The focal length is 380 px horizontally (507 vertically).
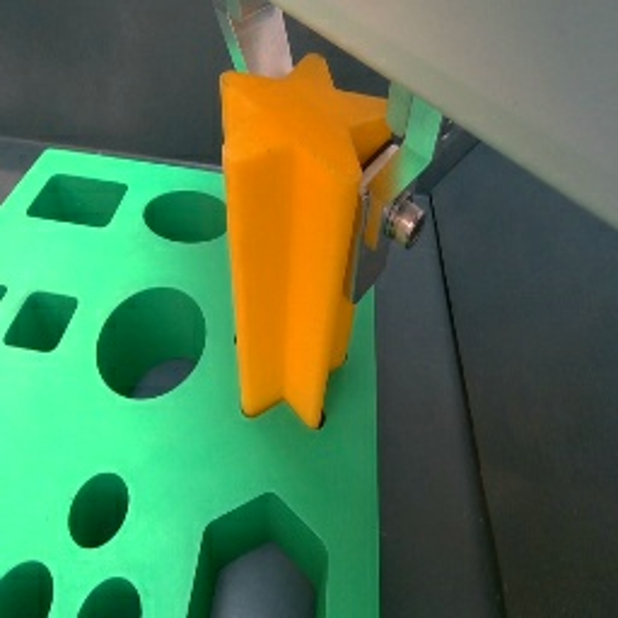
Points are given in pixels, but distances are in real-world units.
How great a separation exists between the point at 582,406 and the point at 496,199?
5.39 inches

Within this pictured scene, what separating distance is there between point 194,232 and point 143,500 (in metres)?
0.16

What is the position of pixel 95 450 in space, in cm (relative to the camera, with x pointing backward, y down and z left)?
(-15.5, 4.4, 8.6)

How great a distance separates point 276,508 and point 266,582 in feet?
0.14

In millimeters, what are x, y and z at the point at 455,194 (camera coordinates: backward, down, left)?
(-317, -73, -129)

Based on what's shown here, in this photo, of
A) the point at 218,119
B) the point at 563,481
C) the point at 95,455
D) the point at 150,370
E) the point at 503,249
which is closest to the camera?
the point at 95,455

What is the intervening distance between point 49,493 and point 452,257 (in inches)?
10.74

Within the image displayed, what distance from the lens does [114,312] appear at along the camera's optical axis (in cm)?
19.7

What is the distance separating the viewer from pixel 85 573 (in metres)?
0.13

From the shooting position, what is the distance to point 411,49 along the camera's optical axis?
0.219 feet

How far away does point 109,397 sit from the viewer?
0.17 metres

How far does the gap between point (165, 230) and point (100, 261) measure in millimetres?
58

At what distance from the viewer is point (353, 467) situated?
0.526 feet

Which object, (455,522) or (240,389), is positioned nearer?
(240,389)

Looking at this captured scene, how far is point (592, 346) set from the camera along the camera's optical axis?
0.634 ft

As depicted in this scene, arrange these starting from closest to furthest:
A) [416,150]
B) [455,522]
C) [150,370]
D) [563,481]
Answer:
[416,150] → [563,481] → [455,522] → [150,370]

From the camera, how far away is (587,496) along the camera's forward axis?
170 millimetres

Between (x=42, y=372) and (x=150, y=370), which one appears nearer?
(x=42, y=372)

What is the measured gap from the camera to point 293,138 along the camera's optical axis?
104 mm

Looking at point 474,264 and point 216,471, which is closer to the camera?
point 216,471

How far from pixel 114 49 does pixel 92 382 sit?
0.24m

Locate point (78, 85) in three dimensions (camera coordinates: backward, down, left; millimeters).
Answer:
(-321, -144, 192)

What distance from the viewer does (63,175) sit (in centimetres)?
24.8
